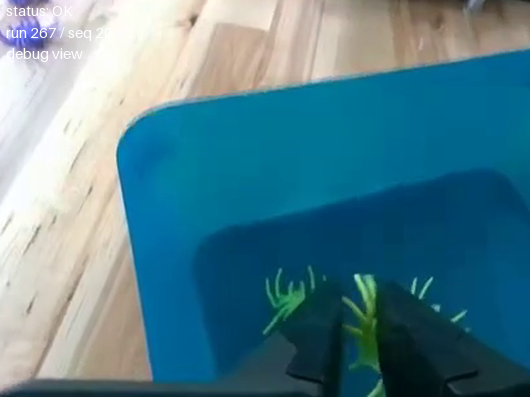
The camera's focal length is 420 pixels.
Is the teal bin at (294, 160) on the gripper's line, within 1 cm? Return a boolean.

false

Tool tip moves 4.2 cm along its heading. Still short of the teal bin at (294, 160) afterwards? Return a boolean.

true

